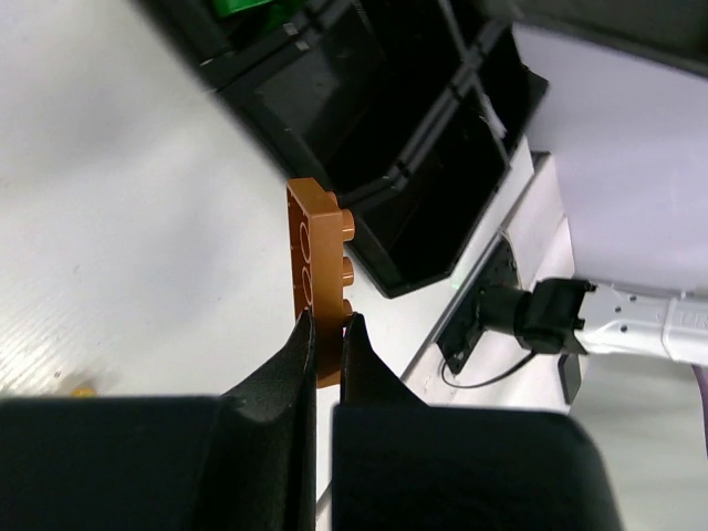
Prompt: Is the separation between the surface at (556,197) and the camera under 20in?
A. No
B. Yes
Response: A

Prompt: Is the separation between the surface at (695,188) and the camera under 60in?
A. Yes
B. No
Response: A

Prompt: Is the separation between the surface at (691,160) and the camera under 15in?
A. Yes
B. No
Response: B

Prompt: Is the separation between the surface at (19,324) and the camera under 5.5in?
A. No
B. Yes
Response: A

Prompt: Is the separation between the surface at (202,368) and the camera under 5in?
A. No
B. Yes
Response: A

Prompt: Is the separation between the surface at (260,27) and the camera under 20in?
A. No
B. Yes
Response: B

